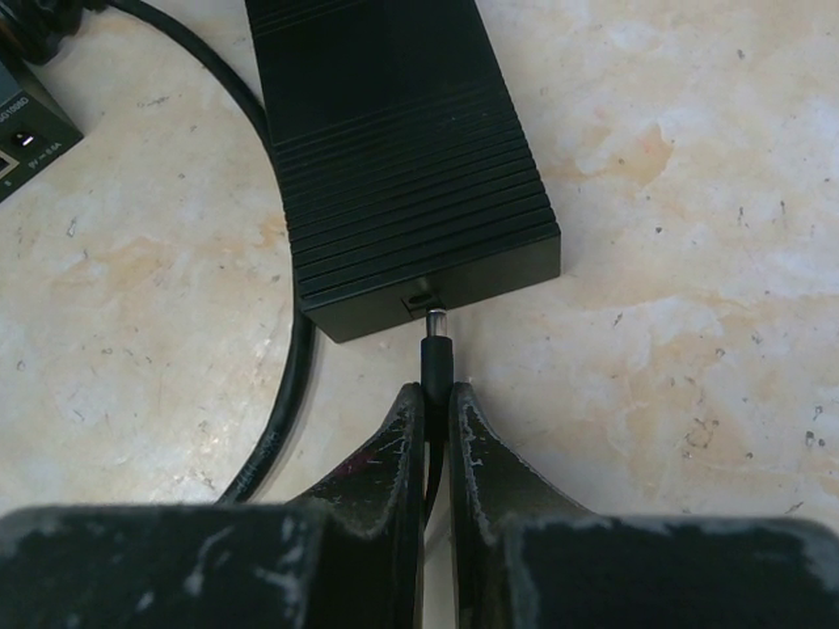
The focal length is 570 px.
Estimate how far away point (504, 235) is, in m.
0.137
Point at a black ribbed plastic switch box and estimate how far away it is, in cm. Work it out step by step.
Position in the image: (424, 229)
Opposite edges: (277, 173), (521, 129)
Size in pixels = sqrt((521 - 277)^2 + (173 - 129)^2) = 248 px
True size: about 6.5 cm
Depth = focal length * true size / size in pixels = 570 * 6.5 / 248 = 14.9 cm
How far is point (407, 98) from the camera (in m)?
0.154
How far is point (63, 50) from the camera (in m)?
0.210
